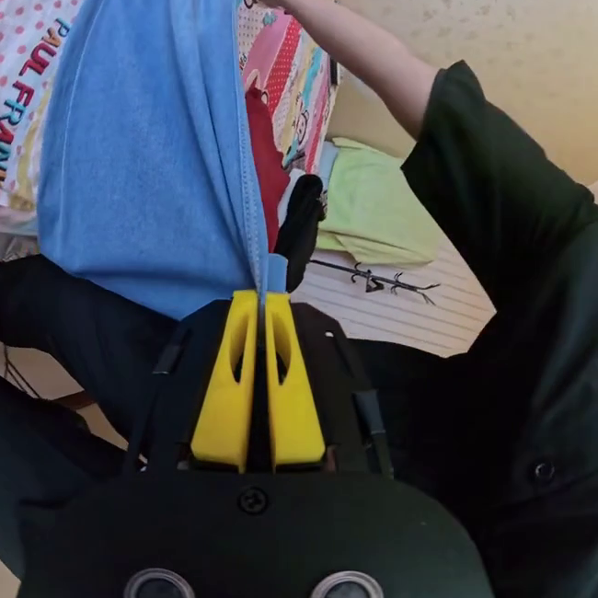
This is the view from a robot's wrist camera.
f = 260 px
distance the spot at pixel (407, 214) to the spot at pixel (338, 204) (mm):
574
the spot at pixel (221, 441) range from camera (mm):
61
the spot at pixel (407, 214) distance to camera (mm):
1964
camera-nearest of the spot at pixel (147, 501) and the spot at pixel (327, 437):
spot at pixel (147, 501)
